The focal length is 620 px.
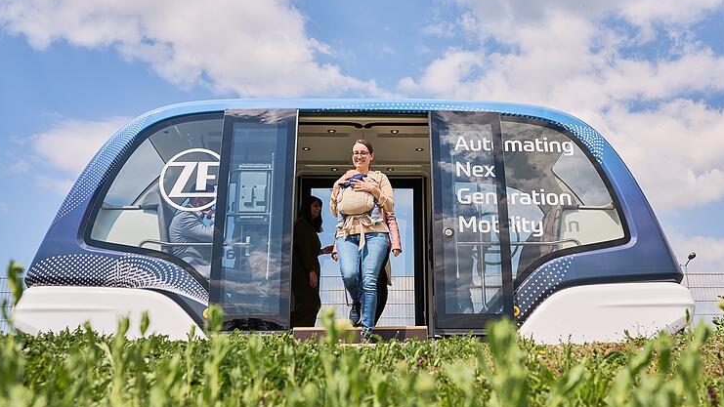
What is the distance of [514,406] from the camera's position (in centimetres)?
95

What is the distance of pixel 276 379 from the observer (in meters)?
1.89

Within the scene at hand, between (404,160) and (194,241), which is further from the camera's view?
(404,160)

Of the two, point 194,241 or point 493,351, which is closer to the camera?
point 493,351

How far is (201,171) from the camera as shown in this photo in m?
5.56

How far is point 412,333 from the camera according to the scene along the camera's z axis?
17.7 feet

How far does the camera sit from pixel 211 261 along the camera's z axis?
529 cm

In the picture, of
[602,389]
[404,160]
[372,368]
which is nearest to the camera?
[602,389]

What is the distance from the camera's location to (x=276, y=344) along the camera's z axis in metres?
2.98

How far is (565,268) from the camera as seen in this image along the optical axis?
5286 mm

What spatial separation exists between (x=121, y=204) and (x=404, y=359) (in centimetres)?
382

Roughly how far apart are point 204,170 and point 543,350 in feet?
11.7

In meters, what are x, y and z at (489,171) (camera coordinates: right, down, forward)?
(1.17, -0.29, 5.62)

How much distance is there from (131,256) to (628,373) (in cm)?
485

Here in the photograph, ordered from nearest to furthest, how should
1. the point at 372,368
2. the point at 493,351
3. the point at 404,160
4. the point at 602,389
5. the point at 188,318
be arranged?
1. the point at 493,351
2. the point at 602,389
3. the point at 372,368
4. the point at 188,318
5. the point at 404,160

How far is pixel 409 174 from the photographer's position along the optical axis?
8.90 metres

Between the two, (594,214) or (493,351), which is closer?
(493,351)

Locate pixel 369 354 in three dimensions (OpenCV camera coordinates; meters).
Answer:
(0.03, 0.64, 2.60)

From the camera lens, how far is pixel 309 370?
1.97 meters

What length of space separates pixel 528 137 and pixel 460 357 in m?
3.43

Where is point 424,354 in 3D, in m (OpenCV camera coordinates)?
(0.29, 0.71, 2.90)

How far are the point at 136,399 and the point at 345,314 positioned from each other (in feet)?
22.6

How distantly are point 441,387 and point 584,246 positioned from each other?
392 centimetres
